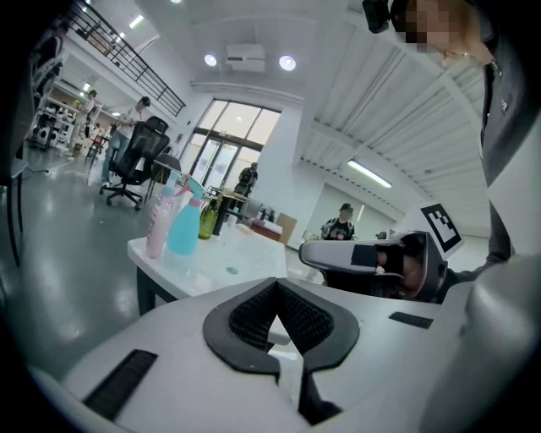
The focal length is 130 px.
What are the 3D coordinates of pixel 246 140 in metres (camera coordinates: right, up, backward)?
(-1.037, 2.747, -4.302)

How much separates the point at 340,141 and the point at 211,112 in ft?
17.69

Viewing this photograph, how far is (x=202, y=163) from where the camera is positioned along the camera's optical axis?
4365 millimetres

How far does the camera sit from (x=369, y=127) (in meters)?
1.61

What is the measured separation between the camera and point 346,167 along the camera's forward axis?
3267mm

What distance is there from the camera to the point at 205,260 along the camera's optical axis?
0.32 metres

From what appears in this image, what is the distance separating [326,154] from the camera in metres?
3.12

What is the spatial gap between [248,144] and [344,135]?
11.084 feet

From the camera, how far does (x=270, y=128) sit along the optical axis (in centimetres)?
428.2

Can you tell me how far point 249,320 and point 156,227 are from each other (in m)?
0.27

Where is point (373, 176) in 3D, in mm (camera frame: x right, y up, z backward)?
(2161, 846, -2339)

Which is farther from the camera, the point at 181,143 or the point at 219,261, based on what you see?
the point at 181,143

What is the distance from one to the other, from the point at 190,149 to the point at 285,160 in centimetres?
388.7

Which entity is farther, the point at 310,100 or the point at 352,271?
the point at 310,100

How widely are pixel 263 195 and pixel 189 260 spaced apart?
3.89m

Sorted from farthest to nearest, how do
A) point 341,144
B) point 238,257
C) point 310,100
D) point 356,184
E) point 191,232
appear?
point 356,184
point 341,144
point 310,100
point 238,257
point 191,232

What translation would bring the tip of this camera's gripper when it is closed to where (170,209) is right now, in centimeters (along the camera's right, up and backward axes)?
(-23.4, 6.6, -12.4)

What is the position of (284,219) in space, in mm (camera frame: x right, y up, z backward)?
(326, -149, -4134)

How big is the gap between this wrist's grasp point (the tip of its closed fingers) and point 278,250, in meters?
0.61

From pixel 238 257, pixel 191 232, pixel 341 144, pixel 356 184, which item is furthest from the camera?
pixel 356 184

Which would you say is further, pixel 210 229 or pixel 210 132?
pixel 210 132

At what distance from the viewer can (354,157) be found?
8.551 feet

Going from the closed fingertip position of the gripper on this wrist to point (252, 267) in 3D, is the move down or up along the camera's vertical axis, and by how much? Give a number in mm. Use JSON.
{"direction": "down", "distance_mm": 122}

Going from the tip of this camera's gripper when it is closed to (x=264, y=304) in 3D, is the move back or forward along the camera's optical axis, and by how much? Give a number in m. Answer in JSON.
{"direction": "back", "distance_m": 0.024}

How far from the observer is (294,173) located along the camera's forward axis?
407.1cm

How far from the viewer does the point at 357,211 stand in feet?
13.24

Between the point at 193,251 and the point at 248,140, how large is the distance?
16.228 ft
